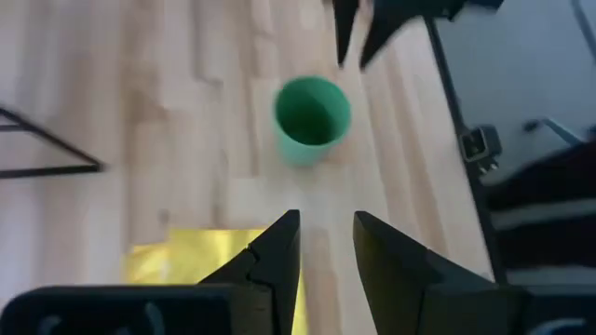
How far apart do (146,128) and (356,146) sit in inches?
12.01

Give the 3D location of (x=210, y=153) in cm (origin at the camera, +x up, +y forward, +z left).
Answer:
(2.5, 42.6, 12.7)

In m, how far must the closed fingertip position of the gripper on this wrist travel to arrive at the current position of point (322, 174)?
0.334

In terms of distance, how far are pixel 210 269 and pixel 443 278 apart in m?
0.355

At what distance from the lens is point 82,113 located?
16.27 inches

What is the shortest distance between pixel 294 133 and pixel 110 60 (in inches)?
11.55

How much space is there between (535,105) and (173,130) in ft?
4.520

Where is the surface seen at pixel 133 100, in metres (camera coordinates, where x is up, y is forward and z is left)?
(0.100, 0.429, 0.239)

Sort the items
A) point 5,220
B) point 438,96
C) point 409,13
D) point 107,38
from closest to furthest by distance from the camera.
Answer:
point 409,13 → point 5,220 → point 107,38 → point 438,96

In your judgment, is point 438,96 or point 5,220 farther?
point 438,96

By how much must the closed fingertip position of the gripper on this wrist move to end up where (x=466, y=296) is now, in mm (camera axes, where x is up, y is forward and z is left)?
(0, -63, -15)

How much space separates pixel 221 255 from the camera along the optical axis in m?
0.377

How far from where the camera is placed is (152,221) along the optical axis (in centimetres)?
38.9

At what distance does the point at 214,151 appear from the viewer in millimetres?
427

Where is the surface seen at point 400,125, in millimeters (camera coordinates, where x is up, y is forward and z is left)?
(74, 487, -162)

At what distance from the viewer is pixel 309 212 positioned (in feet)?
1.392

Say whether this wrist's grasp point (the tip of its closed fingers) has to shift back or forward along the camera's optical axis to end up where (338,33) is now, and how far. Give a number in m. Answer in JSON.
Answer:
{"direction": "forward", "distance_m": 0.149}

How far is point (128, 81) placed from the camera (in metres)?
0.437

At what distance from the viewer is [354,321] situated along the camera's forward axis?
0.393 metres

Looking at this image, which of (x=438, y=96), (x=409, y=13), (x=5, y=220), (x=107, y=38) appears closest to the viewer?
(x=409, y=13)

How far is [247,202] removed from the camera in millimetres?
415

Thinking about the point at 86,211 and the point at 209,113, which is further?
the point at 209,113

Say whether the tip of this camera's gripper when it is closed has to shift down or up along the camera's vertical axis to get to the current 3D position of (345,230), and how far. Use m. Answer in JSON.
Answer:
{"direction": "down", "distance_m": 0.065}

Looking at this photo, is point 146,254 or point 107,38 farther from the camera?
point 107,38

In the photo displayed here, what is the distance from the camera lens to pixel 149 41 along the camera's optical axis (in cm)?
46.0

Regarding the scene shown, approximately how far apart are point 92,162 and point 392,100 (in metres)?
0.451

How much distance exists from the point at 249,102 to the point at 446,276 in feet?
1.406
